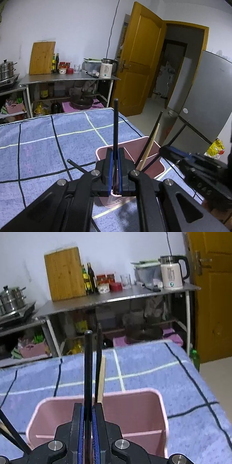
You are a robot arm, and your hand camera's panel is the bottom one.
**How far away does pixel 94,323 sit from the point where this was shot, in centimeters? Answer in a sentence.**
It's 155.1 centimetres away.

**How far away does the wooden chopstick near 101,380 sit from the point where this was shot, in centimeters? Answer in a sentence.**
It's 14.5 centimetres away.

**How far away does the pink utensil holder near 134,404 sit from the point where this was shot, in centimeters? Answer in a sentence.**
It's 21.1 centimetres away.

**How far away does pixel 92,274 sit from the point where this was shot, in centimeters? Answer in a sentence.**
It's 144.9 centimetres away.

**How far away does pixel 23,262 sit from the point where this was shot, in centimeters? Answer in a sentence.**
It's 137.0 centimetres away.

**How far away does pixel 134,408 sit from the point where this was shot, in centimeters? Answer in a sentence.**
It's 21.2 centimetres away.

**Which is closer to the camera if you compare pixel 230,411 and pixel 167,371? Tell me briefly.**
Pixel 167,371.

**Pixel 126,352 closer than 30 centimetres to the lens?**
No

